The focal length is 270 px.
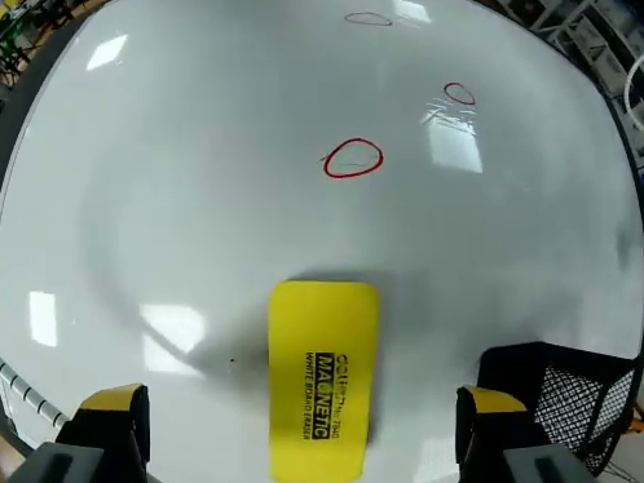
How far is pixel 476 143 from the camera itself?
0.560 feet

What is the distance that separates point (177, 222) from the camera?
143 mm

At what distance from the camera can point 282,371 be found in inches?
4.32

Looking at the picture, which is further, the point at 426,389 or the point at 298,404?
the point at 426,389

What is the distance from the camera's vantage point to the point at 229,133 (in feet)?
0.51

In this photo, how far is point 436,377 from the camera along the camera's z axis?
5.55 inches

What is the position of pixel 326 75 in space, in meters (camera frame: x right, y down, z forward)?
(0.005, -0.119, 0.168)

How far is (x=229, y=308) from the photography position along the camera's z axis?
0.14 m

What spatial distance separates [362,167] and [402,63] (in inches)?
4.30

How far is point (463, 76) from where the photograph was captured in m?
0.18

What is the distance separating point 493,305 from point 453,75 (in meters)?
0.19

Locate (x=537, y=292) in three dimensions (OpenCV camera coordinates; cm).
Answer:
(16.5, 3.2, 15.7)

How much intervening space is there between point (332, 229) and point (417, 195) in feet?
0.19

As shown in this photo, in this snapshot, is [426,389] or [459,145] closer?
[426,389]

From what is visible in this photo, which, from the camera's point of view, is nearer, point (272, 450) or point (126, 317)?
point (272, 450)

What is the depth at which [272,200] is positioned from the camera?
0.15m

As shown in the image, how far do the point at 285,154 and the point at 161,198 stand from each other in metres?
0.08
